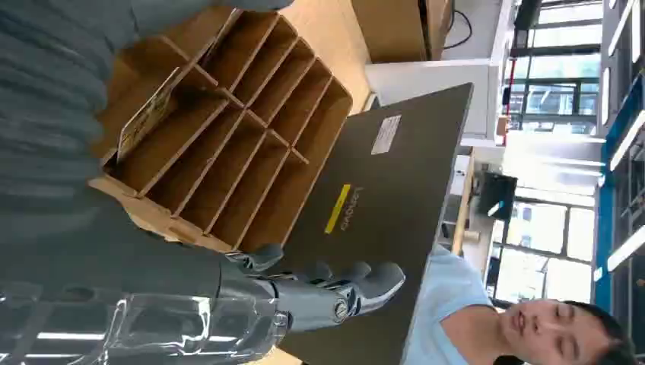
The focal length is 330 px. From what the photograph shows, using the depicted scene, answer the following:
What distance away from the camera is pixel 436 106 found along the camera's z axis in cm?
41.3

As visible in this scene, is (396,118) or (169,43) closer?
(169,43)

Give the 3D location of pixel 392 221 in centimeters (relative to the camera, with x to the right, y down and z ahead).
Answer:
(7.6, 3.9, 35.6)

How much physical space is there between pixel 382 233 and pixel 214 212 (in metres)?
0.186

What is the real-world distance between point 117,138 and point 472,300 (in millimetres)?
792

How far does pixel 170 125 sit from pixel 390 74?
19.54 inches

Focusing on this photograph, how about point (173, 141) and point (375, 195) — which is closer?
point (173, 141)

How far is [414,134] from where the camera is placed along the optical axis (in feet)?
1.356

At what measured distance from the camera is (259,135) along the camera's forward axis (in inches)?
11.01

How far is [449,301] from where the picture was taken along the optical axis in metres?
0.766

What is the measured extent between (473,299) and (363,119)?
53.6cm

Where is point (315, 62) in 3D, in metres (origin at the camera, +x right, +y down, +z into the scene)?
(-0.008, -0.124, 0.331)

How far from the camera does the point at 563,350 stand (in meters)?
0.616

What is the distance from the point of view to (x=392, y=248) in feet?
1.102

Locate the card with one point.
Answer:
(147, 114)

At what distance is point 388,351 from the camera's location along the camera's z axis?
27.8 cm

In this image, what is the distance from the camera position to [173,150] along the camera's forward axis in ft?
0.773

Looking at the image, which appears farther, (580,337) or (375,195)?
(580,337)
